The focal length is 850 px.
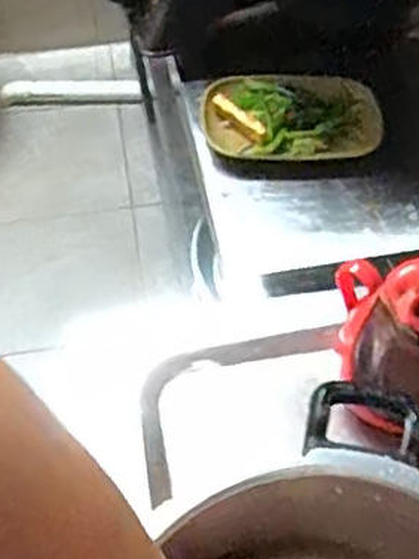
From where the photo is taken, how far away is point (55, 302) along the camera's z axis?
5.909ft

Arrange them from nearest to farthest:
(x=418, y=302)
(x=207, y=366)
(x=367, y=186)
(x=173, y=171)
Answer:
(x=418, y=302) < (x=207, y=366) < (x=367, y=186) < (x=173, y=171)

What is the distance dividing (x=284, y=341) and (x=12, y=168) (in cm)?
136.0

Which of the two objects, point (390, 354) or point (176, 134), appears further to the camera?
point (176, 134)

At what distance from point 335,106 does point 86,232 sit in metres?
1.012

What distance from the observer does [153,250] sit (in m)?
1.775

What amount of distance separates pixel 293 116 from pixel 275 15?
0.191 m

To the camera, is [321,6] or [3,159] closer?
[321,6]

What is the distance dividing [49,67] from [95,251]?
0.475 meters

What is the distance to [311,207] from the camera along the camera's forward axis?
3.113ft

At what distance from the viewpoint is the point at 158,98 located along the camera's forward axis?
1.825 meters

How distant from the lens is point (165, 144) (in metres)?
1.841

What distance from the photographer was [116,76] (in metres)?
1.951

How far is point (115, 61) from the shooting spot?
197.6 centimetres

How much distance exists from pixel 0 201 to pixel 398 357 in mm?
1455

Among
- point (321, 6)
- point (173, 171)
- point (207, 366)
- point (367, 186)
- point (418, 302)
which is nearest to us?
point (418, 302)

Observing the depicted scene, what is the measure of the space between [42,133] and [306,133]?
43.88 inches

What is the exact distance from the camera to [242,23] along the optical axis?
42.30 inches

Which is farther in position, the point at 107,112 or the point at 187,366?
the point at 107,112

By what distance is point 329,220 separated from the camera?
94.9 centimetres

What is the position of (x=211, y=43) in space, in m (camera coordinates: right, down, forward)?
(0.003, -0.297, 1.081)

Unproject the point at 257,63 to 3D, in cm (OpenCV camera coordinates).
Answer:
(6.4, -28.2, 111.4)

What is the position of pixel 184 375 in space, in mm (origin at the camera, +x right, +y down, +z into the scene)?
(-18, 73, 647)
